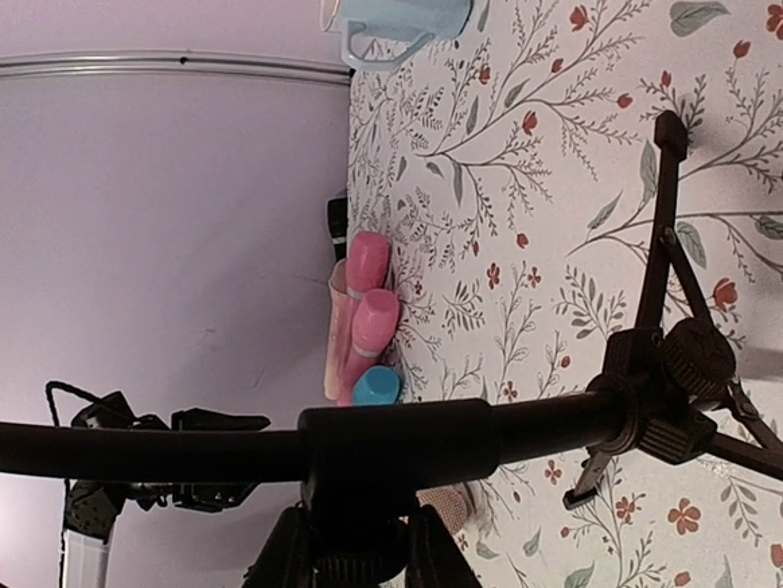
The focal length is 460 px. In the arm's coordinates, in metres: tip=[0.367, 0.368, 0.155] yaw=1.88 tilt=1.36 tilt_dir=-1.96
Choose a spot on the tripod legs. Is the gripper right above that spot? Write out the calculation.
Tripod legs: pixel (659, 374)
Where the gripper would land: (722, 442)
Error right in the image ≈ 0.016 m, after correcting for the viewing angle (in raw pixels, the point is left of the landing spot)
Error up in the image ≈ 0.030 m
Image right, in the arm's axes = (cos(yaw), sin(yaw)) = (cos(1.88), sin(1.88)) = (-0.304, 0.953)
Image up, in the arm's axes = (-sin(yaw), cos(yaw)) = (-0.953, -0.304)
Move = error right * image right + error up * image up = 0.016 * (-0.304, 0.953) + 0.030 * (-0.953, -0.304) = (-0.033, 0.006) m
Target = tip + move = (0.367, 0.368) + (-0.033, 0.006) = (0.334, 0.374) m
Length of the move = sqrt((-0.033)^2 + 0.006^2) = 0.034 m
Lined up (within 0.02 m)? 0.034 >= 0.02, so no
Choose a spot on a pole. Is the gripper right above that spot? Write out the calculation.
Pole: pixel (392, 442)
Where the gripper would land: (722, 442)
Error right in the image ≈ 0.016 m, after correcting for the viewing angle (in raw pixels, the point is left of the landing spot)
Error up in the image ≈ 0.021 m
Image right, in the arm's axes = (cos(yaw), sin(yaw)) = (cos(1.88), sin(1.88)) = (-0.304, 0.953)
Image up, in the arm's axes = (-sin(yaw), cos(yaw)) = (-0.953, -0.304)
Move = error right * image right + error up * image up = 0.016 * (-0.304, 0.953) + 0.021 * (-0.953, -0.304) = (-0.025, 0.009) m
Target = tip + move = (0.367, 0.368) + (-0.025, 0.009) = (0.342, 0.377) m
Length of the move = sqrt((-0.025)^2 + 0.009^2) = 0.027 m
Lined up (within 0.02 m)? 0.027 >= 0.02, so no
